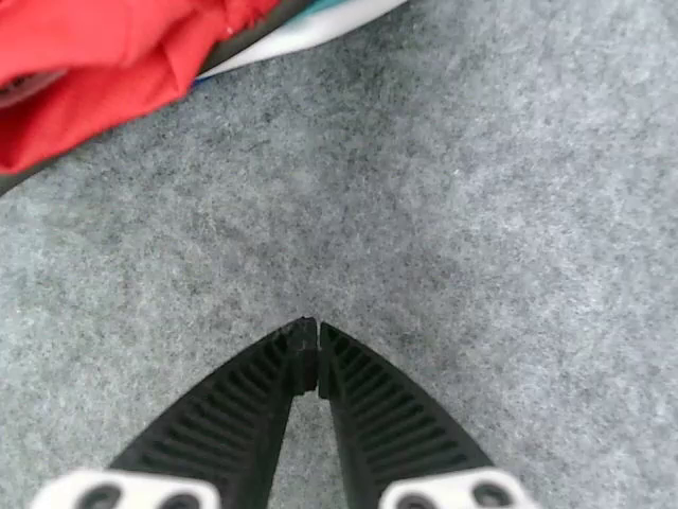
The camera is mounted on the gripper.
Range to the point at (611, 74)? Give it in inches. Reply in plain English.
From the lens, the point at (611, 74) is about 5 inches away.
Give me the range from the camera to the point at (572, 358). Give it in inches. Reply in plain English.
The camera is separated from the point at (572, 358) by 5 inches.
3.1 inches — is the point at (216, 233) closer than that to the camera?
no
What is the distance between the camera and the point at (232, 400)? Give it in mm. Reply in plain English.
The distance from the camera to the point at (232, 400) is 98 millimetres.
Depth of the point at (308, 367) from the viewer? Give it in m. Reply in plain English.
The distance between the lens and the point at (308, 367) is 0.12 metres.
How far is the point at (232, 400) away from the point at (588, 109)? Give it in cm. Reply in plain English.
A string stretched from the point at (232, 400) to the point at (588, 109) would measure 12 centimetres.
